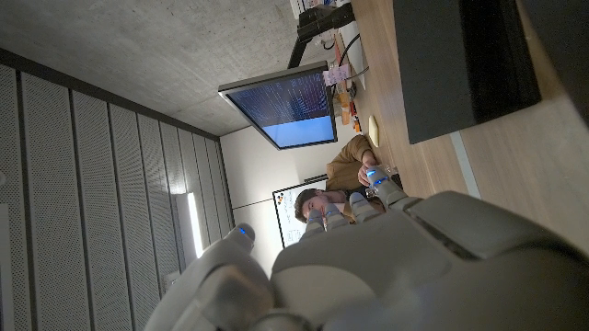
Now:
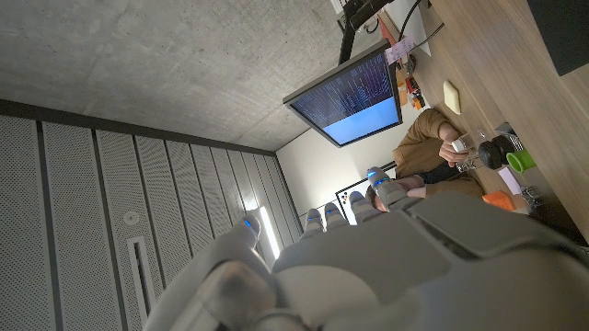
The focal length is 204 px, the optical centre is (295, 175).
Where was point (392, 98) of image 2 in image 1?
[328, 117]
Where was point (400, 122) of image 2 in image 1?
[335, 140]
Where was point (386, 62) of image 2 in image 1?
[323, 82]
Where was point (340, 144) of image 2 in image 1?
[280, 147]
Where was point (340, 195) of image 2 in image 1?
[277, 195]
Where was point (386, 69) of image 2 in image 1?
[323, 89]
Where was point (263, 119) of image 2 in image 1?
[209, 100]
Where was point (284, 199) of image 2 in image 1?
[220, 189]
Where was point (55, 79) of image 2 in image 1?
out of view
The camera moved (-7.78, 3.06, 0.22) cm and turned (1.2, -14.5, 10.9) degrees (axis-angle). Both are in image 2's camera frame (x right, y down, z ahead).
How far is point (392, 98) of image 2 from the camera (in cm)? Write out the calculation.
In image 1: (328, 117)
Lens distortion: small, but non-square pixels can throw off triangulation
Estimated depth ≈ 84.5 cm
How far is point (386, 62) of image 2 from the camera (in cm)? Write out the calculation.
In image 1: (323, 82)
Lens distortion: small, but non-square pixels can throw off triangulation
Estimated depth ≈ 63.9 cm
